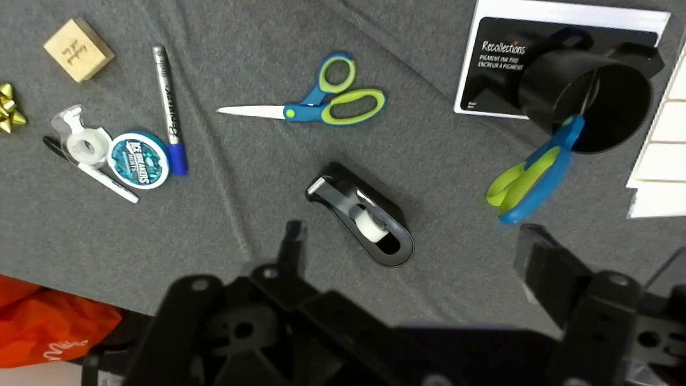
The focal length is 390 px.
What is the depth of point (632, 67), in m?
0.329
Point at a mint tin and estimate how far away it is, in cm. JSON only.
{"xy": [138, 161], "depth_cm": 50.7}
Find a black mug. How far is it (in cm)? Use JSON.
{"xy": [589, 102], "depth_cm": 38.4}
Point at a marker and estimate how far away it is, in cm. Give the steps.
Pixel: (170, 112)
Edges: (160, 46), (180, 176)
Apparent span = √((180 - 160)² + (176 - 46)²) = 132 px
Physical span ≈ 15.9 cm
Distance from the camera = focal length × physical span / apparent span = 390 × 15.9 / 132 = 47.0 cm
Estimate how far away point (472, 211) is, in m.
0.539
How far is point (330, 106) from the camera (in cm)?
46.9
